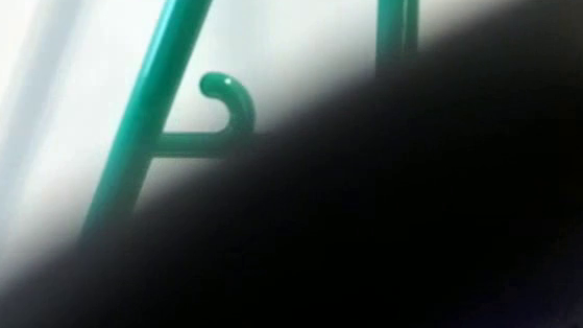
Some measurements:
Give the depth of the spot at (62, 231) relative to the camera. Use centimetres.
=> About 20.6 centimeters.
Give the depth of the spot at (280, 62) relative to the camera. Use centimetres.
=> About 19.2 centimeters.
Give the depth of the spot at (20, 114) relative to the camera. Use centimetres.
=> About 19.8 centimeters.
